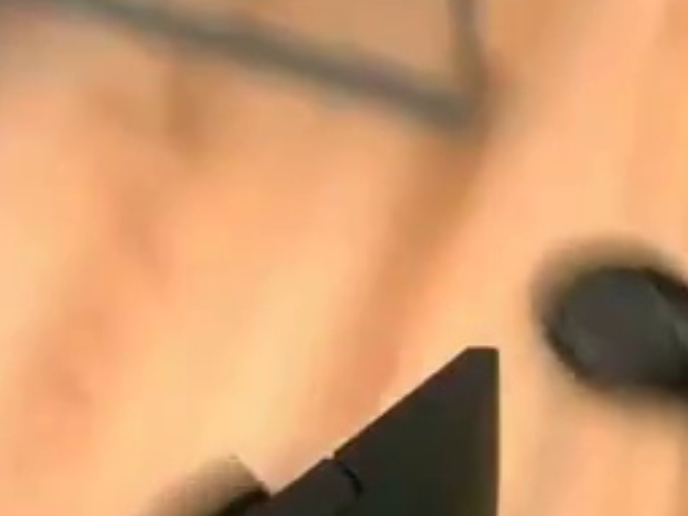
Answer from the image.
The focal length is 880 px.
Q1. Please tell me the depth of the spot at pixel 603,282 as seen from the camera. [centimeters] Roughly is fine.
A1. roughly 29 centimeters

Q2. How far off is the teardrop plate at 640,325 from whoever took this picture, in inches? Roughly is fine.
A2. roughly 11 inches

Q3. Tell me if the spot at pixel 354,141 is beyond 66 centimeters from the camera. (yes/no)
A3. no

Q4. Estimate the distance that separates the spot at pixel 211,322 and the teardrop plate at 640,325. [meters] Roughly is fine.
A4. roughly 0.15 meters

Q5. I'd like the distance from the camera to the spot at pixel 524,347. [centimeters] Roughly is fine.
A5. roughly 30 centimeters

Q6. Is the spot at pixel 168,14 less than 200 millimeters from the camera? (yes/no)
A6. no

